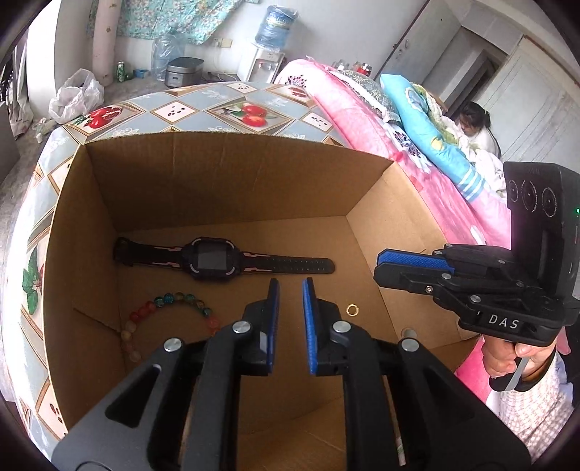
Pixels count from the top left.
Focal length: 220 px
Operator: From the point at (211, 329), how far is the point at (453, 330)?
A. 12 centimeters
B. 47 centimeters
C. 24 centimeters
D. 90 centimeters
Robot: C
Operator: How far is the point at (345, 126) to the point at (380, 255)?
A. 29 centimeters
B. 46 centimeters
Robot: B
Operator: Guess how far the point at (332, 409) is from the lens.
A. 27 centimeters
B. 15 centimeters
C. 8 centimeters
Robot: B
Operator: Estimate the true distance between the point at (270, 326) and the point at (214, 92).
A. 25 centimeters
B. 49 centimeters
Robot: B
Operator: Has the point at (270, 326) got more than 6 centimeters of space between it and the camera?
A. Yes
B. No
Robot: A
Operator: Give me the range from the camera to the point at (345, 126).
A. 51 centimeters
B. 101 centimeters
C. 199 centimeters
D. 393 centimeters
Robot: A
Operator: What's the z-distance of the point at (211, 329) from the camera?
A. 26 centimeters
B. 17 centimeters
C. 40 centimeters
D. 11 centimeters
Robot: B
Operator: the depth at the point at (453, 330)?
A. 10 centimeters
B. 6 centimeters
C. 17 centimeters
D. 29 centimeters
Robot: C
